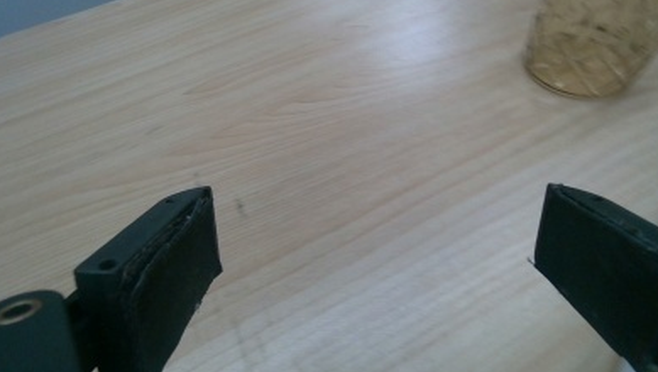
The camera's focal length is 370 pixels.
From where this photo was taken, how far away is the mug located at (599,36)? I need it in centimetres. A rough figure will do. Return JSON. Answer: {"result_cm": 20}
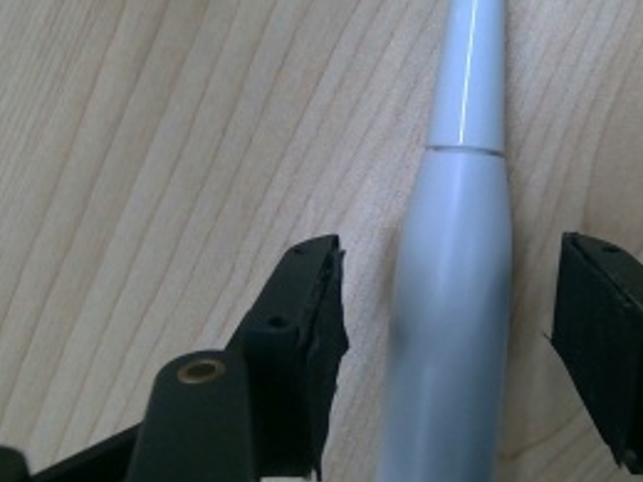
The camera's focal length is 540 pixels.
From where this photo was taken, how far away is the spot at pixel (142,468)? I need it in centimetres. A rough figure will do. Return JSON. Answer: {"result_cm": 5}
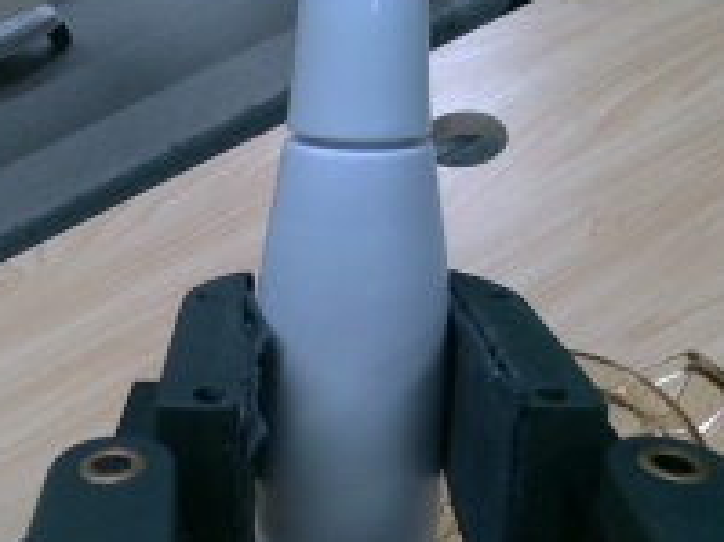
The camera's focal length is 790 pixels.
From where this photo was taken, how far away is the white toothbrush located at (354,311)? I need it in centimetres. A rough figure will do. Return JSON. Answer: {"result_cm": 9}
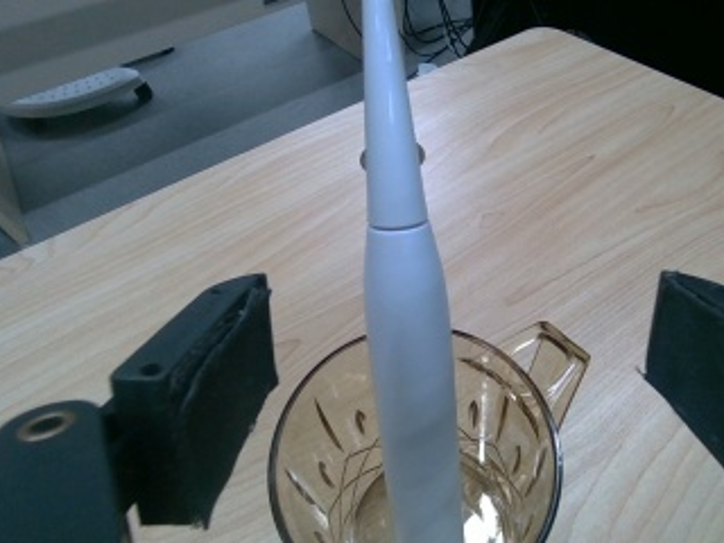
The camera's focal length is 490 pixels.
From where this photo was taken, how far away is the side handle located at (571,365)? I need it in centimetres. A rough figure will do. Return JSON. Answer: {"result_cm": 15}
